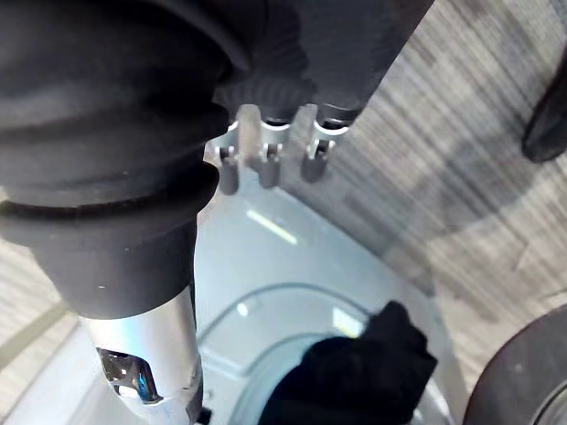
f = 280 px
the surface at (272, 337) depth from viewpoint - 35 centimeters
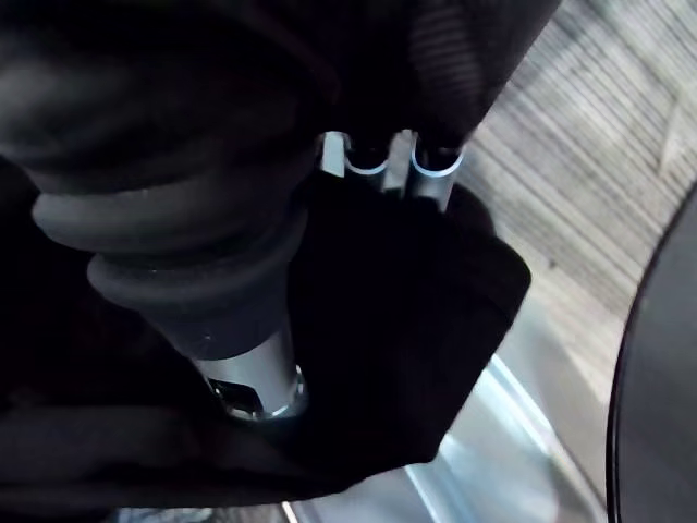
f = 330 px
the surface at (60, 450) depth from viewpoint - 9 centimeters
